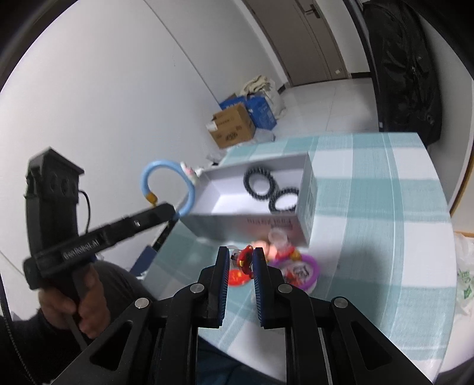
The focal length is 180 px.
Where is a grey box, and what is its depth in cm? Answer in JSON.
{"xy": [221, 189], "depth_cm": 32.7}
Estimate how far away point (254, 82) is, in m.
1.248
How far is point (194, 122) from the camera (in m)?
1.144
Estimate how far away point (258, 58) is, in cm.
162.7
